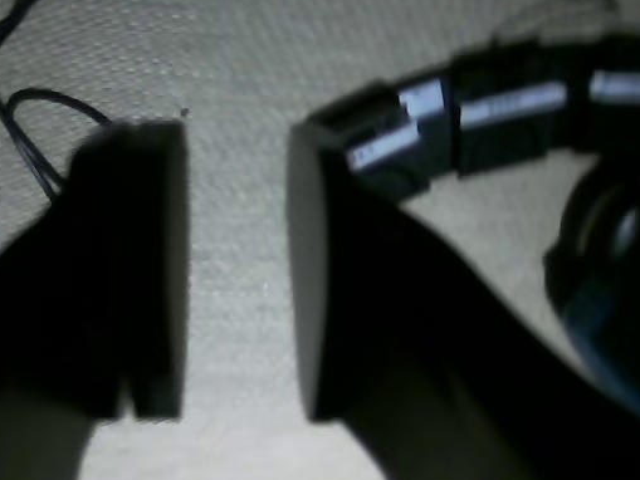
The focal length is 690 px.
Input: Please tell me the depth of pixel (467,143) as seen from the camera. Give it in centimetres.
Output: 76.2 centimetres
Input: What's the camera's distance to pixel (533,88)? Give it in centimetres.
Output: 74.9 centimetres
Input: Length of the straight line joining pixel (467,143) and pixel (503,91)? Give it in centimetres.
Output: 6.5 centimetres
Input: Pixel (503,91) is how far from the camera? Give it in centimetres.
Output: 74.4 centimetres
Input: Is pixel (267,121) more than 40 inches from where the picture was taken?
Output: Nope
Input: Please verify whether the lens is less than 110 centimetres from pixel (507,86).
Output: Yep
